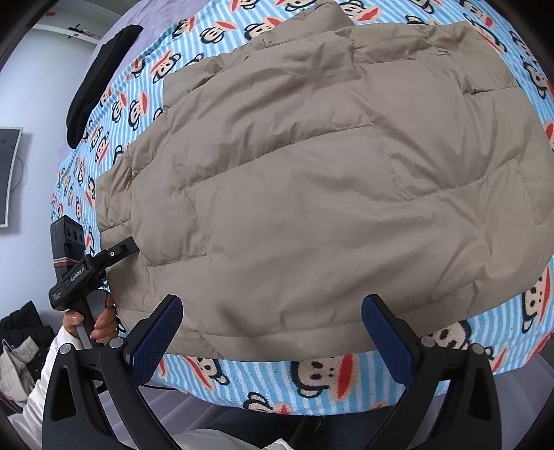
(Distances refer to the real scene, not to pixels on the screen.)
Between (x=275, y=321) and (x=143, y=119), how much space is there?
15.42 inches

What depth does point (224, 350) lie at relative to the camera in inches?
6.58

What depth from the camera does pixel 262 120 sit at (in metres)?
0.132

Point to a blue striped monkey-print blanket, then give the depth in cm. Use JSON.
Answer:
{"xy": [346, 374], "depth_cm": 17.0}

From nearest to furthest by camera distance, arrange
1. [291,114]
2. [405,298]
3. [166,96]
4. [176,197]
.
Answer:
[405,298] < [291,114] < [176,197] < [166,96]

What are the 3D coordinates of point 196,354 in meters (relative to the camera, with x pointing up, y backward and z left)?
(-0.128, -0.198, 0.081)

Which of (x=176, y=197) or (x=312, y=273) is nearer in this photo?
(x=312, y=273)

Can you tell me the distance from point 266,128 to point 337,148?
0.160 feet

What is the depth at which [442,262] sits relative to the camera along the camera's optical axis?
10.0 cm

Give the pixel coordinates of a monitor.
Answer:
[9,172]

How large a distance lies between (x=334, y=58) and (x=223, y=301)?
201mm

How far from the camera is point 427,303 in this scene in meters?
0.103

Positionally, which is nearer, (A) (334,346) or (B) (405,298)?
(B) (405,298)

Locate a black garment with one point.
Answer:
(100,80)

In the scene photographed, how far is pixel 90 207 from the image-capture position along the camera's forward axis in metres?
0.375

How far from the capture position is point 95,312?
200 millimetres

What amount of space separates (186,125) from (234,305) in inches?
6.25

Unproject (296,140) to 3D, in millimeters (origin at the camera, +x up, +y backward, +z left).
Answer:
(63, -130, -17)

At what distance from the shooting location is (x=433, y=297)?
0.331ft

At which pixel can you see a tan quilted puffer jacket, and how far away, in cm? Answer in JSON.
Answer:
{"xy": [312, 179], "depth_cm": 12.5}

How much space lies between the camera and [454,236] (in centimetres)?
9.9
